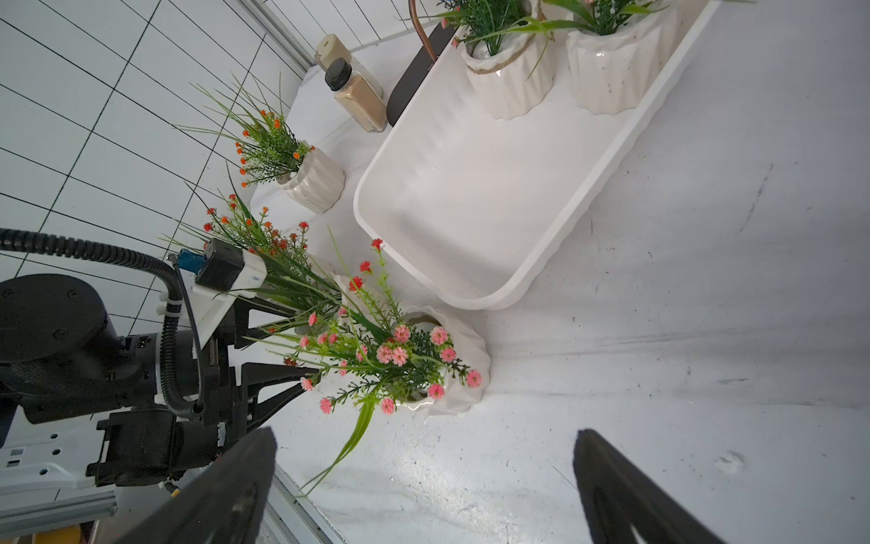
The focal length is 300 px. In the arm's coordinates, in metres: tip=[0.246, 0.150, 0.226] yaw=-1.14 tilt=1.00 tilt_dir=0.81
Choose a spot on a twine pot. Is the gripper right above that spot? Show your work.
Twine pot: at (512, 91)
Where the gripper would land: (547, 432)
Error right in the picture ≈ 0.021 m (measured parallel to the ground, though from here the point appears left of the landing spot)
Error up in the picture ≈ 0.325 m
Picture right, in the arm's axes = (cos(yaw), sin(yaw)) = (cos(-1.14), sin(-1.14)) = (0.418, -0.909)
Picture up, in the arm's axes = (-sin(yaw), cos(yaw)) = (0.909, 0.418)
Move = error right × picture right + error up × picture up = 0.021 × (0.418, -0.909) + 0.325 × (0.909, 0.418) = (0.304, 0.117) m
New position = tip + move = (0.246, 0.150) + (0.304, 0.117) = (0.550, 0.267) m
Length of the move = √(0.304² + 0.117²) = 0.326 m
Lined up (within 0.02 m)? 0.326 ≥ 0.02, so no
